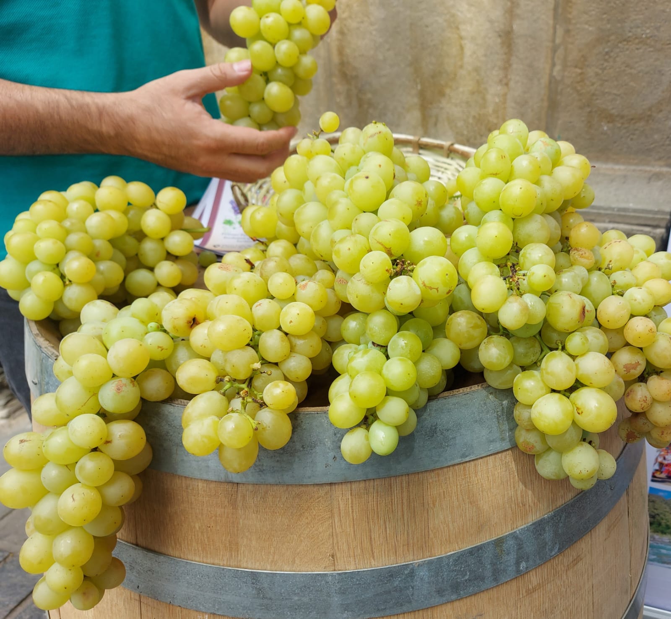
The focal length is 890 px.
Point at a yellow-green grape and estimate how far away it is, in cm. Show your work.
Location: (123, 440)
Edges: (102, 451), (144, 430)
Apparent size = √((144 − 102)² + (451 − 430)²) = 47 px
Actual size ≈ 2.8 cm
Distance from the camera = focal length × actual size / apparent size = 890 × 2.8 / 47 = 53.0 cm
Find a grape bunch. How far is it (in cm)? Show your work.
Location: (370, 273)
Edges: (335, 115), (396, 445)
Apparent size = √((396 − 335)² + (445 − 115)²) = 336 px
Actual size ≈ 21.0 cm
Distance from the camera = focal length × actual size / apparent size = 890 × 21.0 / 336 = 55.6 cm
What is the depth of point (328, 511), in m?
0.555
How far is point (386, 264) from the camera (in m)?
0.528
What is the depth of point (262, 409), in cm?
53.5
